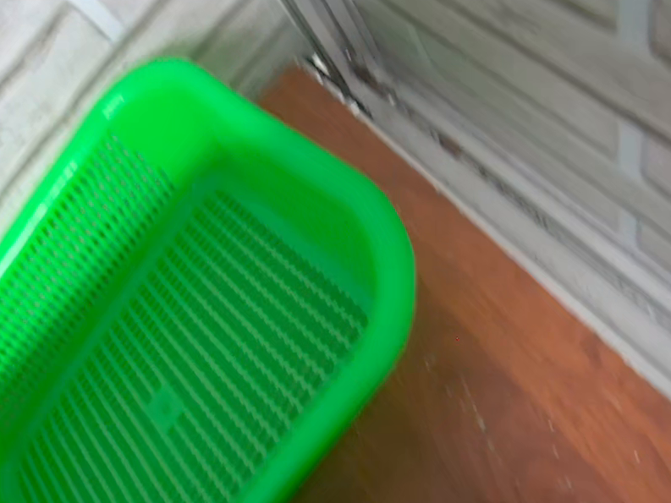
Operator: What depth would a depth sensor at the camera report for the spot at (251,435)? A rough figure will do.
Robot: 358 mm.
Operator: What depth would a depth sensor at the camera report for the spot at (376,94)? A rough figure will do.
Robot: 460 mm.
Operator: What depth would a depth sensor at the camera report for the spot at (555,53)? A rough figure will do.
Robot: 243 mm.
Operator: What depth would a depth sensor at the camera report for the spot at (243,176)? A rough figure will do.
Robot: 401 mm.
